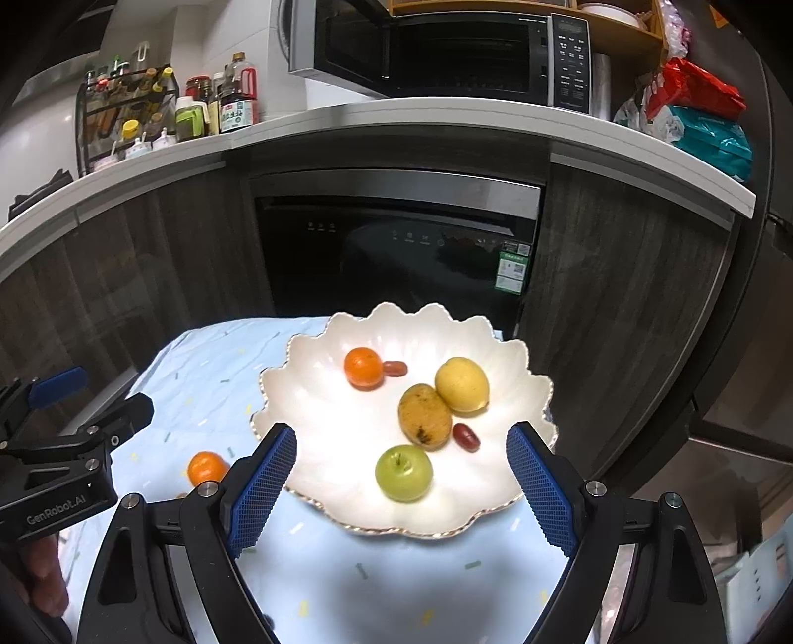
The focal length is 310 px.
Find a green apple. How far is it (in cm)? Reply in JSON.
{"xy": [403, 472], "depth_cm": 22.5}
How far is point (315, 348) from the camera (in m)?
0.344
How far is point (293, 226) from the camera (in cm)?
57.7
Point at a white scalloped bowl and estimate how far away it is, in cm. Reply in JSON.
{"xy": [317, 396], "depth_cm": 32.9}
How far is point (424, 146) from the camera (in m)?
0.386
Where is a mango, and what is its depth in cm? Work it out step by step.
Location: (424, 416)
Endpoints: (404, 435), (444, 402)
Apparent span = sqrt((444 - 404)**2 + (435 - 402)**2) = 52 px
Actual span ~ 5.0 cm
Depth = focal length * actual span / apparent span = 310 * 5.0 / 52 = 29.8 cm
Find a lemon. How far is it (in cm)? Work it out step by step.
Location: (462, 384)
Endpoints: (446, 361), (481, 411)
Apparent span = sqrt((481 - 446)**2 + (411 - 361)**2) = 61 px
Actual span ~ 6.3 cm
Depth = focal length * actual span / apparent span = 310 * 6.3 / 61 = 32.0 cm
